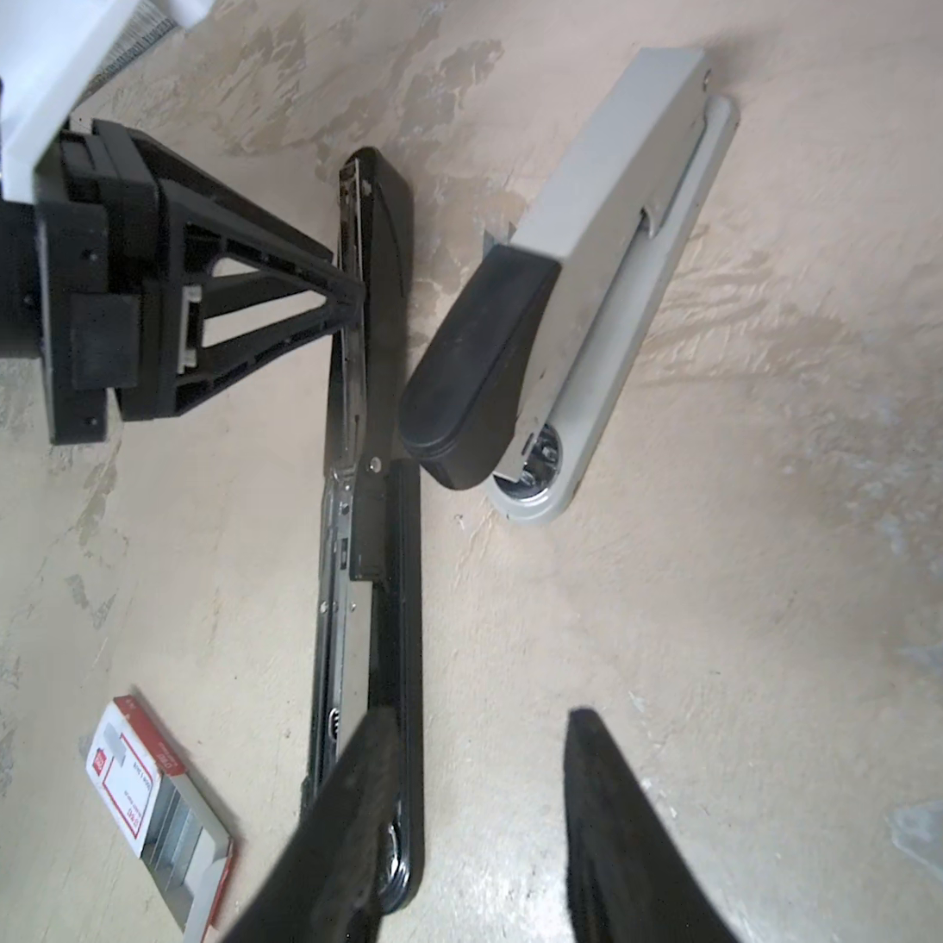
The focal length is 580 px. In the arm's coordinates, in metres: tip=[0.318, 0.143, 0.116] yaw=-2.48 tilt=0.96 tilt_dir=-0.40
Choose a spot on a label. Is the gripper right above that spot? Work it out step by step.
Label: at (132, 782)
Spot straight below the gripper: (665, 694)
Offset right in the image ≈ -0.270 m
Offset up in the image ≈ -0.049 m
Image right, in the arm's axes = (cos(yaw), sin(yaw)) = (cos(-2.48), sin(-2.48)) = (-0.789, -0.614)
Image up, in the arm's axes = (-sin(yaw), cos(yaw)) = (0.614, -0.789)
Move = offset right × image right + offset up × image up = -0.270 × (-0.789, -0.614) + (-0.049) × (0.614, -0.789) = (0.183, 0.204) m
New position = tip + move = (0.318, 0.143) + (0.183, 0.204) = (0.501, 0.347) m
Length of the move = √(0.183² + 0.204²) = 0.274 m
Lined up (within 0.02 m)? 0.274 ≥ 0.02, so no
